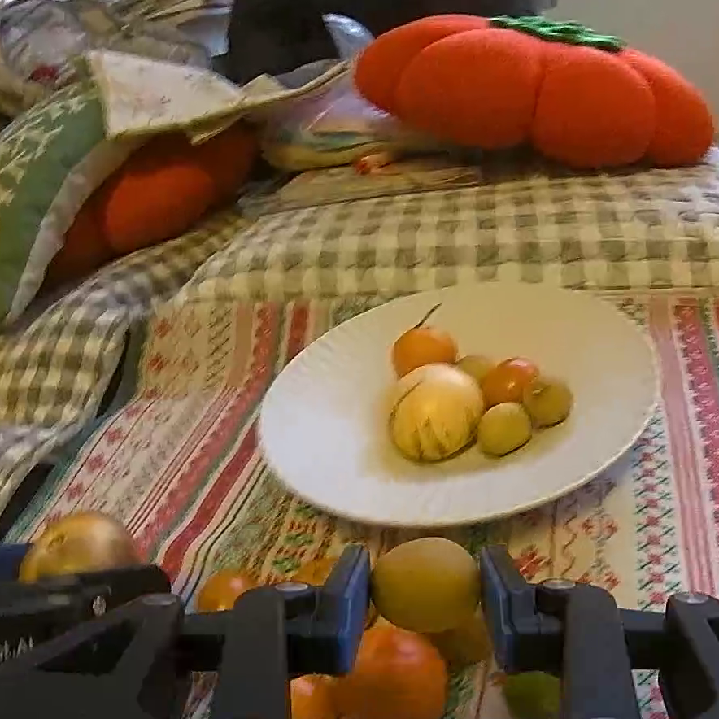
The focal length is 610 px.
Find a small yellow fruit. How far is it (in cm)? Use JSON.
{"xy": [426, 587], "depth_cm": 13.2}
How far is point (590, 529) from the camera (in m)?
0.267
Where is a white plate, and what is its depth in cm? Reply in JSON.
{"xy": [327, 441], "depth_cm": 32.4}
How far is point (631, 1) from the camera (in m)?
1.670
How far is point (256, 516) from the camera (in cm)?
32.5
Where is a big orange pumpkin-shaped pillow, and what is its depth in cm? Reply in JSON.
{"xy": [571, 92], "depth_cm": 44.6}
